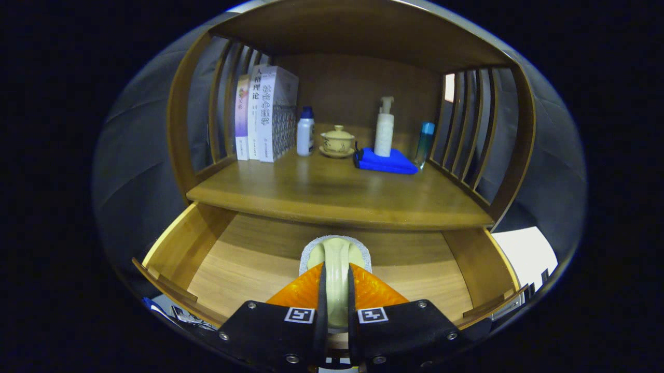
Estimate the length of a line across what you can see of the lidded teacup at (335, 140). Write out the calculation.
True size ≈ 7.2 cm
Edge pixels: (322, 140), (353, 142)
Size in the image = sqrt((353 - 322)^2 + (142 - 140)^2) = 31 px
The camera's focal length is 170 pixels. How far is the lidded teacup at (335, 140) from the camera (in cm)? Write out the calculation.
Distance = focal length * true size / size in the image = 170 * 7.2 / 31 = 39.5 cm
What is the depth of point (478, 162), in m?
0.25
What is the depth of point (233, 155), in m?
0.33
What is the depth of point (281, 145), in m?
0.38
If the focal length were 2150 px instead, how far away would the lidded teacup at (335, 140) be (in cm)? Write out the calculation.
Distance = focal length * true size / size in the image = 2150 * 7.2 / 31 = 499.4 cm
